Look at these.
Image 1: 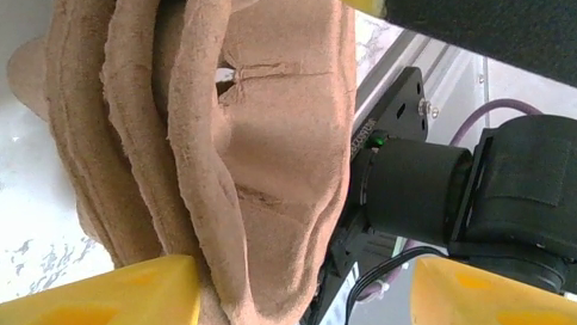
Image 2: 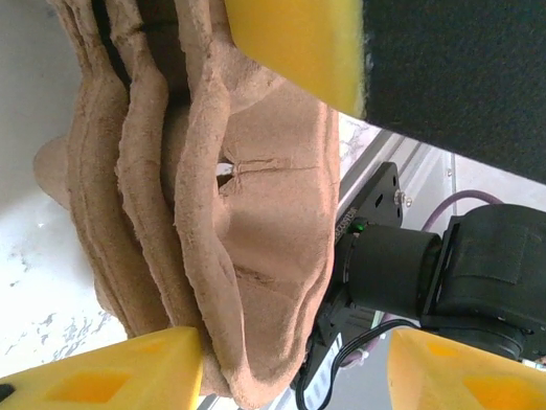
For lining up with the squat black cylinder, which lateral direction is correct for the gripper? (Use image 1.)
right

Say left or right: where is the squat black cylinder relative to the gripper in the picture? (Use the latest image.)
right

